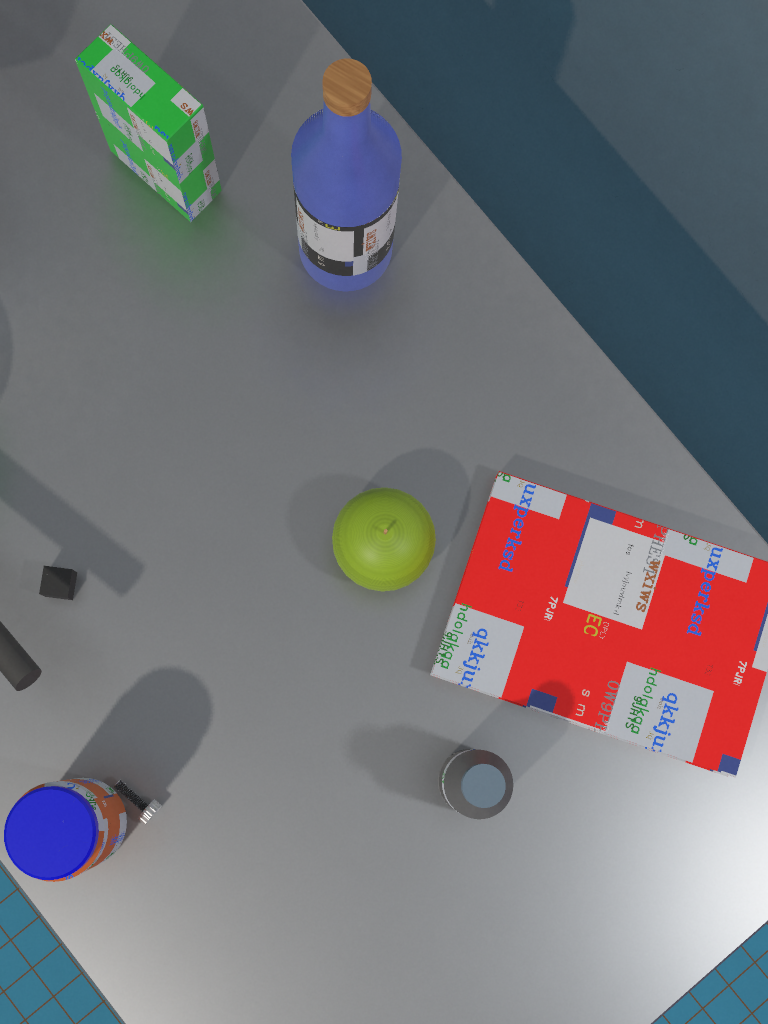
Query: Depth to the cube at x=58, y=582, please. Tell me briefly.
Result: The z-distance from the camera to the cube at x=58, y=582 is 1117 mm.
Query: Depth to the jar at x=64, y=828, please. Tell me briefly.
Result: The z-distance from the camera to the jar at x=64, y=828 is 982 mm.
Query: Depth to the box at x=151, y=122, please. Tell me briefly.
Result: The z-distance from the camera to the box at x=151, y=122 is 1026 mm.
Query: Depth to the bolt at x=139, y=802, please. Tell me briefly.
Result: The z-distance from the camera to the bolt at x=139, y=802 is 1103 mm.
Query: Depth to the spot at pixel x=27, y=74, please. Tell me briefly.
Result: The z-distance from the camera to the spot at pixel x=27, y=74 is 1203 mm.
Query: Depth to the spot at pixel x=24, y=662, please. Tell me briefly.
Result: The z-distance from the camera to the spot at pixel x=24, y=662 is 1008 mm.
